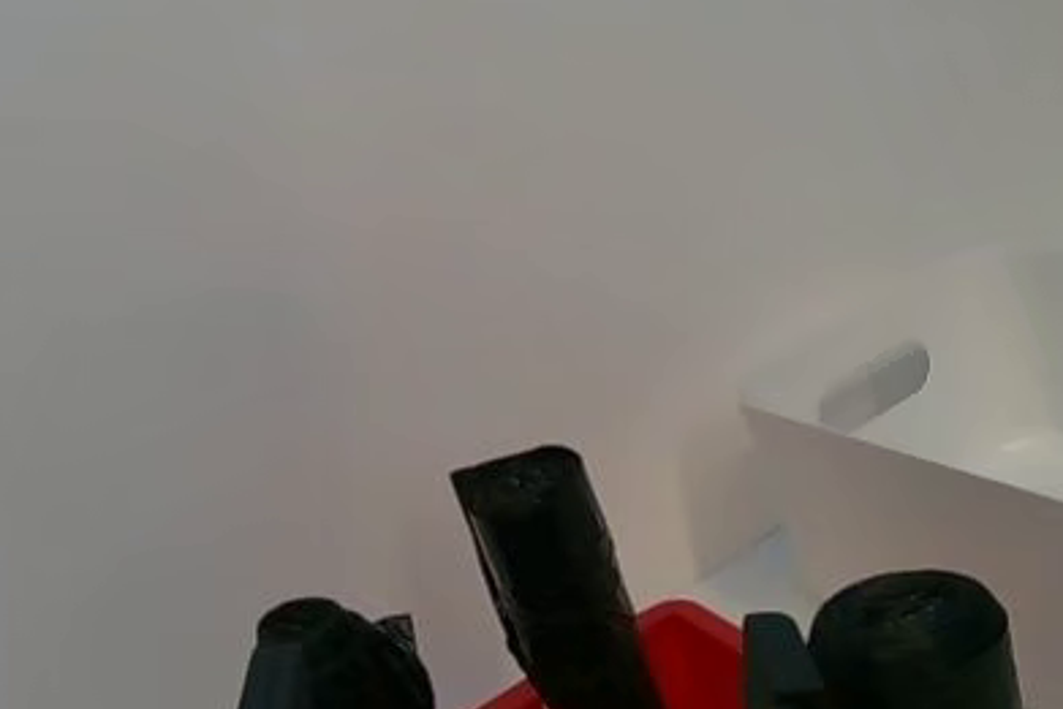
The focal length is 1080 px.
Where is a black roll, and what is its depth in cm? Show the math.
Position in the image: (534, 512)
Endpoints: (531, 680), (640, 644)
Span in pixels = sqrt((640 - 531)^2 + (680 - 644)^2) = 115 px
Physical span ≈ 4.1 cm
Distance from the camera = focal length * physical span / span in pixels = 1080 * 4.1 / 115 = 38.5 cm
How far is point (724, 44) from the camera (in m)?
0.534
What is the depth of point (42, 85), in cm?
40.1
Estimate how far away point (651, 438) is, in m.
0.544
